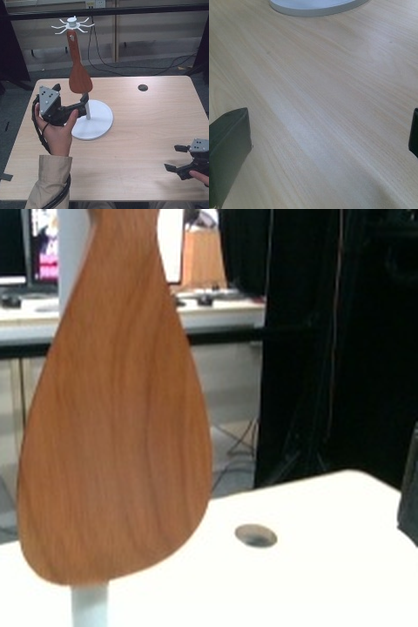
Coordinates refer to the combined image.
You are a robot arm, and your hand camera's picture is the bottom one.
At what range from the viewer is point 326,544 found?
21.77 inches

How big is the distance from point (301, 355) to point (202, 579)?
3.919ft

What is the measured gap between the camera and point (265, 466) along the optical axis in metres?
1.72

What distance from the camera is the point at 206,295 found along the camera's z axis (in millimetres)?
2071

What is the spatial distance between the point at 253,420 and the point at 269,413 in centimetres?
53.5

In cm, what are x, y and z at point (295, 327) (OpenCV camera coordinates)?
(26.5, -28.6, 149.8)

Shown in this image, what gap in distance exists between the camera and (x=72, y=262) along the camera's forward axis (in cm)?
14.9

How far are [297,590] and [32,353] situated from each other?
32.23 inches

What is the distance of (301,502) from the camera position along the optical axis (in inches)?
25.06

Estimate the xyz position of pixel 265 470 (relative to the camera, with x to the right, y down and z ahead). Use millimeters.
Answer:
(199, 192, 1724)

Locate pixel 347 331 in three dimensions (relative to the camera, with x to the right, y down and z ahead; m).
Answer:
(0.434, -0.276, 1.539)

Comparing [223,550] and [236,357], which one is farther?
[236,357]

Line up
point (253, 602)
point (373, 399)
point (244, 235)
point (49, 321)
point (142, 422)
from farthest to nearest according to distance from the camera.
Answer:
point (244, 235), point (373, 399), point (49, 321), point (253, 602), point (142, 422)

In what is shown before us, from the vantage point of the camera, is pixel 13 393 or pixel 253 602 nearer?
pixel 253 602

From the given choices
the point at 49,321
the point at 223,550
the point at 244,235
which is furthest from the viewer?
the point at 244,235

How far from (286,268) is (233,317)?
15.12 inches

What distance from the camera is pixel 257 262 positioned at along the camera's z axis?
222.4cm

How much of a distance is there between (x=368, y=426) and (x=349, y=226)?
64.7 centimetres

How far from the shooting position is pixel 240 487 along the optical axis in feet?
6.97

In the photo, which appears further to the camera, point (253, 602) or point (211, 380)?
point (211, 380)

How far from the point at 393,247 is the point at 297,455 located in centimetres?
72.0

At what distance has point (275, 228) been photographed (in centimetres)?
144.1

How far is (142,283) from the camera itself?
14.3 centimetres
